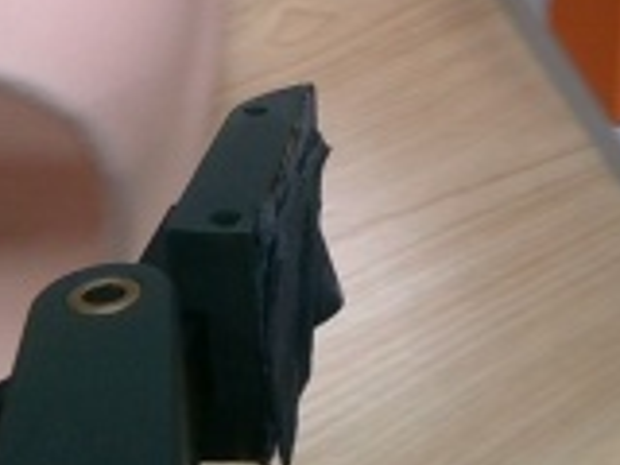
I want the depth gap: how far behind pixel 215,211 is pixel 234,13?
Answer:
Something like 157 mm.
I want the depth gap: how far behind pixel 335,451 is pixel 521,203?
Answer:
Something like 32 mm.
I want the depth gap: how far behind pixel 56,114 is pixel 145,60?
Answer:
Something like 22 mm.
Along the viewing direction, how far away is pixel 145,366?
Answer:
The camera is 66 mm from pixel 145,366.
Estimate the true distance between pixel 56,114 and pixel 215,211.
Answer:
About 64 mm, straight-line.
